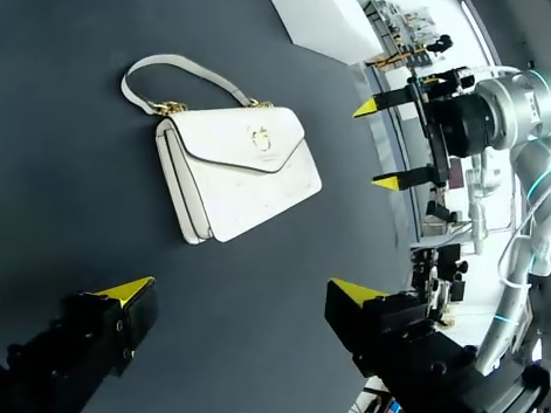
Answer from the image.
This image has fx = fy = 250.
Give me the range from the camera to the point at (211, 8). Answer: 32.3 centimeters.
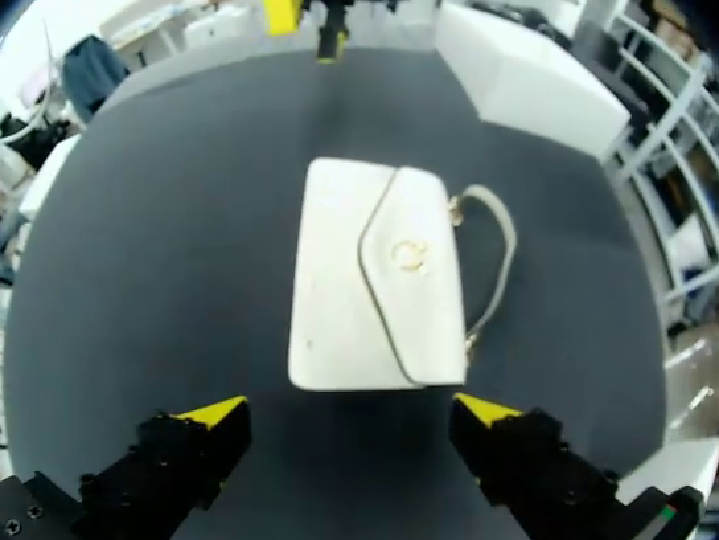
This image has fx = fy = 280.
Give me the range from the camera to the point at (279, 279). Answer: 26.7 centimeters.
